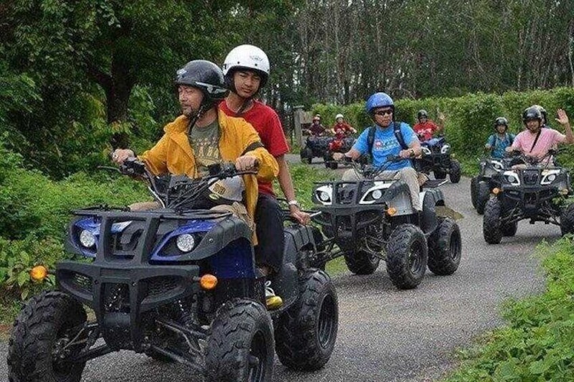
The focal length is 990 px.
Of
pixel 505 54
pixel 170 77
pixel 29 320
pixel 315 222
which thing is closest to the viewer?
pixel 29 320

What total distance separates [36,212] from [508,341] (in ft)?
20.4

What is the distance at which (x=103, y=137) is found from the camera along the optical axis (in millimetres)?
19125

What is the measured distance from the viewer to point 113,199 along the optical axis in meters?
13.3

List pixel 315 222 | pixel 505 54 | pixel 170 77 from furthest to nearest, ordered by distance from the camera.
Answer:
pixel 505 54 > pixel 170 77 > pixel 315 222

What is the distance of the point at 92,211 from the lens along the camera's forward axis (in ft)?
18.0

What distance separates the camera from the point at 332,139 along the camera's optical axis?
3634 centimetres

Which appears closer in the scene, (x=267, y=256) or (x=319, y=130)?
(x=267, y=256)

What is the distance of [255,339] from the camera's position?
5.52m

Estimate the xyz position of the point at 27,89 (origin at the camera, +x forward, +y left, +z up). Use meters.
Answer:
(15.41, 4.03, 1.57)

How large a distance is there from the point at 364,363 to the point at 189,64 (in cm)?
249

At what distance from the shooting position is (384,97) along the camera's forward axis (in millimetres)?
10930

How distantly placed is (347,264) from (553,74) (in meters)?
56.9

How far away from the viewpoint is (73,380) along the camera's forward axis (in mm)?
5586

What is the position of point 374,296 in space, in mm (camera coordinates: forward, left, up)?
(10031, -885, -1066)

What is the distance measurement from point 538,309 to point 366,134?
452cm

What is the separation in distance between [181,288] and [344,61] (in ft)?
203

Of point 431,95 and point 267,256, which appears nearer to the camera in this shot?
point 267,256

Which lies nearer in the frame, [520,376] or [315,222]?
[520,376]

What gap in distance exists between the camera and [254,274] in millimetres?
5754

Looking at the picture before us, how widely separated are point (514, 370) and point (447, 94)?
216 ft

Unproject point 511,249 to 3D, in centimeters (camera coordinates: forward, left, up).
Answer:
(1383, -312, -82)

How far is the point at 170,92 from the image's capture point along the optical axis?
71.8ft
